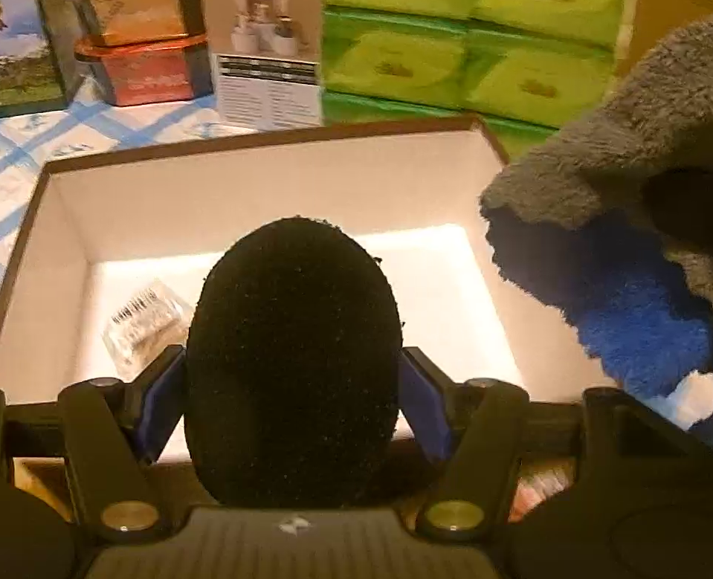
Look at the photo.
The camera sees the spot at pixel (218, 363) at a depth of 5.3 in.
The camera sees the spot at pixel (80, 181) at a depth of 15.1 in.
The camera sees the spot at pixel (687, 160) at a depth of 4.8 in.
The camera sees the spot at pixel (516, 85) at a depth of 17.7 in.
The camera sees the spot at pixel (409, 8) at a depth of 16.7 in.
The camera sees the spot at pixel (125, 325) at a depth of 14.9 in.
